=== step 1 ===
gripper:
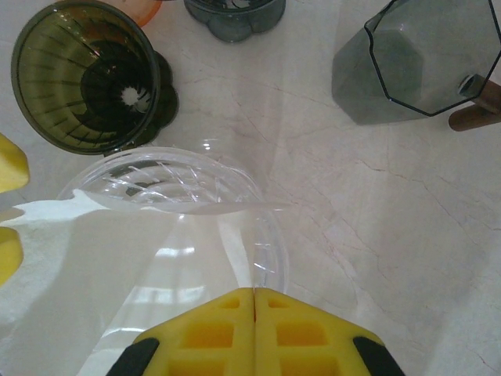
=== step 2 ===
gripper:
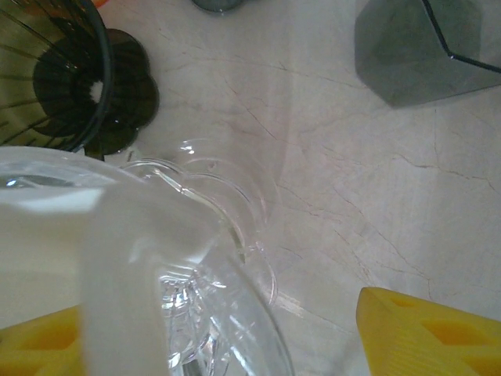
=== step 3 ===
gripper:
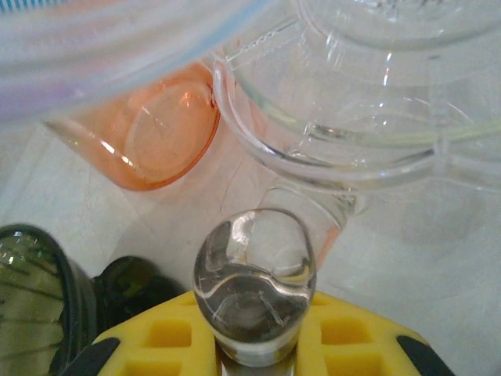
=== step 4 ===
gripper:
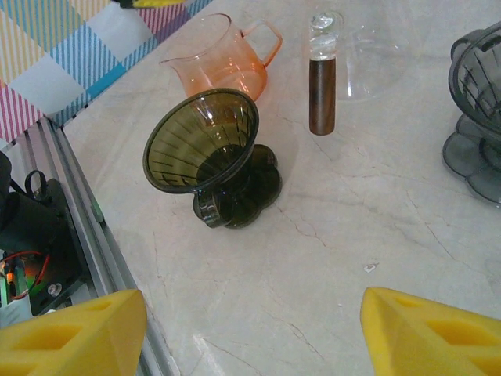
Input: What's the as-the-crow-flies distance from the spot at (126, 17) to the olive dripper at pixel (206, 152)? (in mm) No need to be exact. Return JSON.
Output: {"result_mm": 439}
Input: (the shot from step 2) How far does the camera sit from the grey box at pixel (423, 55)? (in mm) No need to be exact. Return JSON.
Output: {"result_mm": 142}
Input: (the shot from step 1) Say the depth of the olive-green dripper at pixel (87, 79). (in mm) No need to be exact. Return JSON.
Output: {"result_mm": 267}
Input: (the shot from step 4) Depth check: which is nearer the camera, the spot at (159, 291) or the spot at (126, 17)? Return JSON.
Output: {"result": "spot at (159, 291)"}
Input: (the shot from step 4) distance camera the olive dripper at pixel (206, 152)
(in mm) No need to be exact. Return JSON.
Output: {"result_mm": 301}
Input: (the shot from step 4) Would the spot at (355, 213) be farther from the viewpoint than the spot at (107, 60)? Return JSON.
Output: {"result": false}
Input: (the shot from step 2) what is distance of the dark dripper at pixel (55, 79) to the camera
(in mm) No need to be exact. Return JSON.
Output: {"result_mm": 220}
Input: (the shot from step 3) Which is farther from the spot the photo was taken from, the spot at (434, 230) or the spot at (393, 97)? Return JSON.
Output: {"result": "spot at (393, 97)"}
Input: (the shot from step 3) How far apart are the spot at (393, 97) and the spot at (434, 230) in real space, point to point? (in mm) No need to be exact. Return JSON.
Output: {"result_mm": 73}
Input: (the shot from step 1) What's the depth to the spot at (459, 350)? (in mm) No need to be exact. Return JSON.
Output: {"result_mm": 331}
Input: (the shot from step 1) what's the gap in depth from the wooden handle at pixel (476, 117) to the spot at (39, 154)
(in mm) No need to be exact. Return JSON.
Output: {"result_mm": 63}
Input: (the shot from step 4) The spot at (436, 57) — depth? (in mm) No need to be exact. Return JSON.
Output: {"result_mm": 301}
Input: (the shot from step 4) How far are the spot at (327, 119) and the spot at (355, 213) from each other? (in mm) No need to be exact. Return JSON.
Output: {"result_mm": 81}
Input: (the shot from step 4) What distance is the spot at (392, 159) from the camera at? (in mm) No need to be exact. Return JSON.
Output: {"result_mm": 264}
